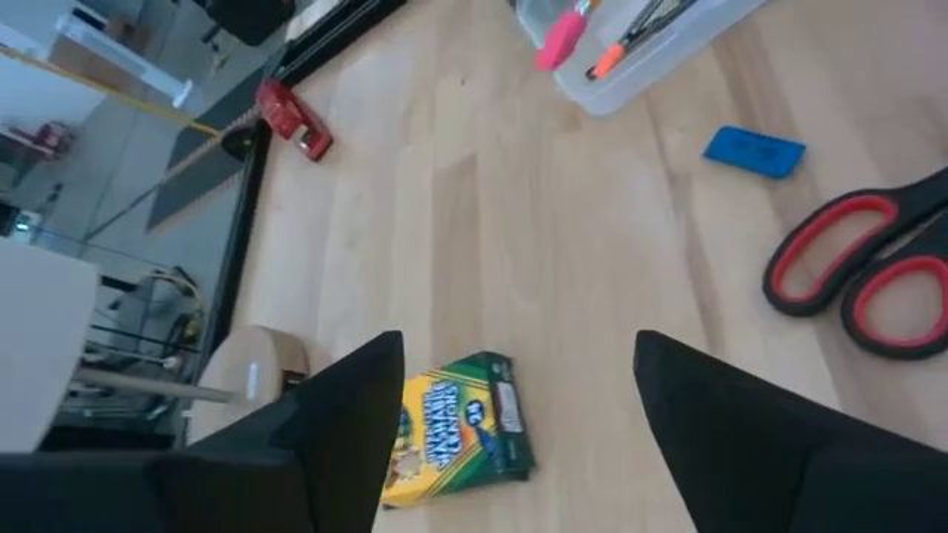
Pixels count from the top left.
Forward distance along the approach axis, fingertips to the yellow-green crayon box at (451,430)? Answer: Roughly 143 mm.
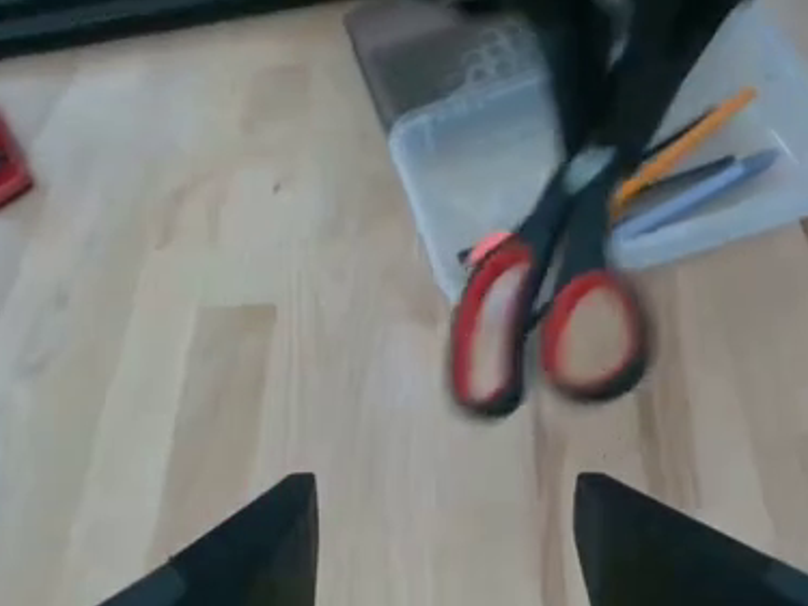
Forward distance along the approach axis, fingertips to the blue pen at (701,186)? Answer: Roughly 284 mm.
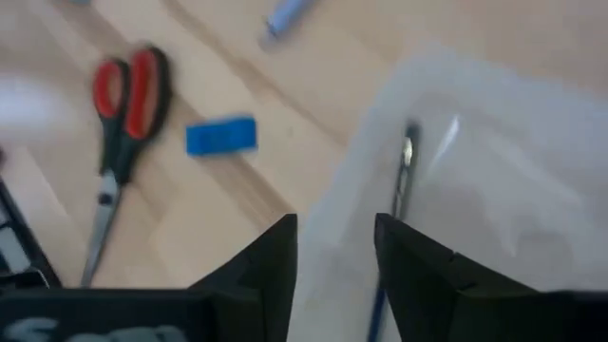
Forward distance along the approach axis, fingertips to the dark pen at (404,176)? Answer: Roughly 46 mm.
